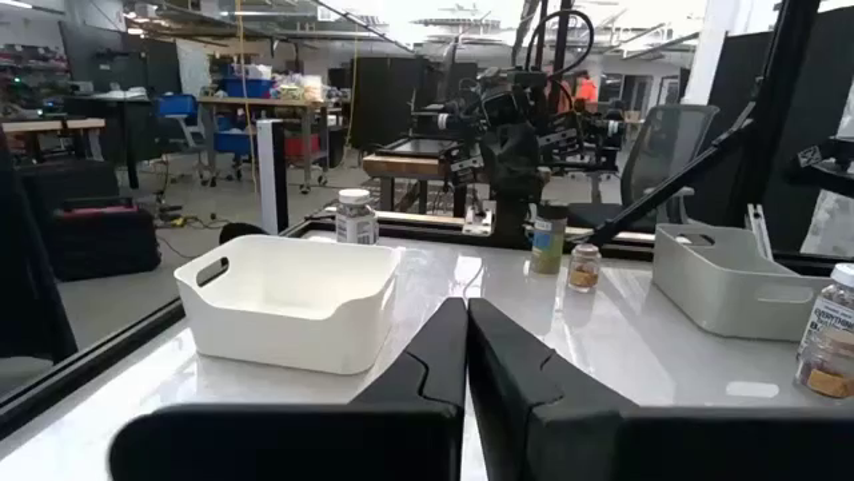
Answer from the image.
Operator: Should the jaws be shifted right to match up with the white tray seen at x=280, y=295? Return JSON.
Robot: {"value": false}
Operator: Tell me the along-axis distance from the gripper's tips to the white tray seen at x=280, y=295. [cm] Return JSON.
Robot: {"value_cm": 35.6}
